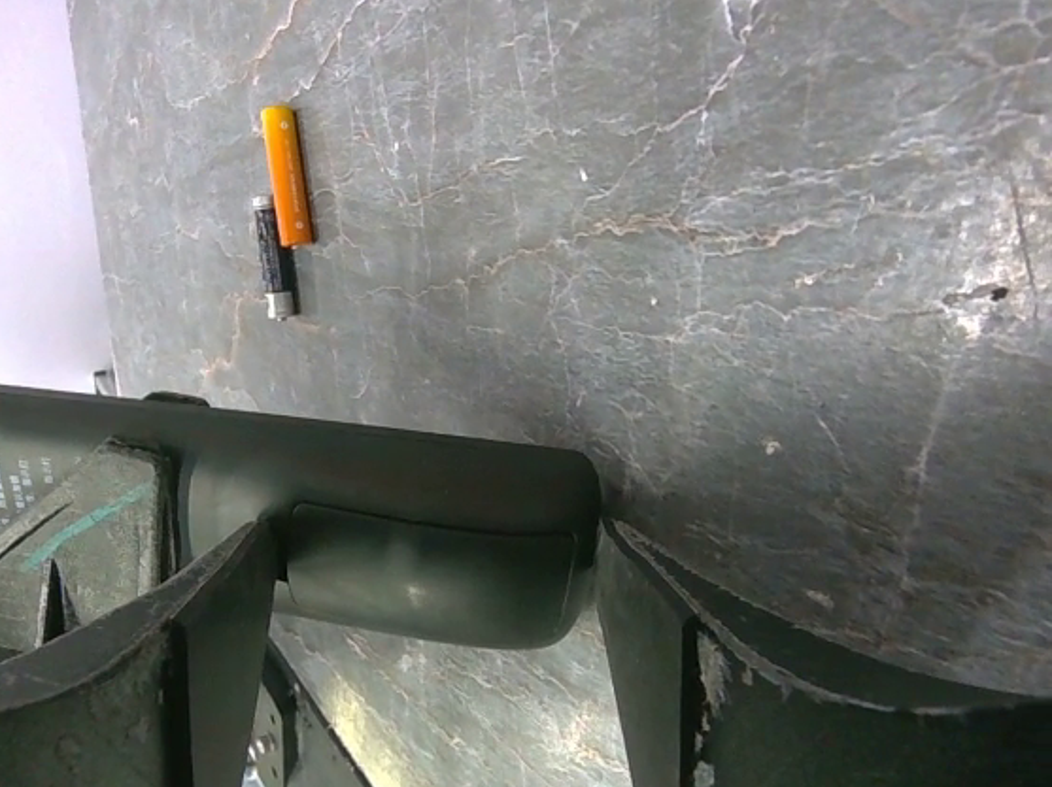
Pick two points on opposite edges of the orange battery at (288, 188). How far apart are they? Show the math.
Actual size ≈ 4.2 cm
Endpoints: (275, 105), (297, 243)
Size in the image = √((297 − 275)² + (243 − 105)²) = 140 px
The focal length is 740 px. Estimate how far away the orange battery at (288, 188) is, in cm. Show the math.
Depth = focal length × actual size ÷ size in the image = 740 × 4.2 ÷ 140 = 22.2 cm
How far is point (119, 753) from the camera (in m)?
0.071
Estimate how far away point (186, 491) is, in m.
0.155
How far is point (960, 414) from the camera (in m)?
0.098
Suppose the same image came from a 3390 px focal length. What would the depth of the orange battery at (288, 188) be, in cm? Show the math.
Depth = focal length × actual size ÷ size in the image = 3390 × 4.2 ÷ 140 = 101.7 cm
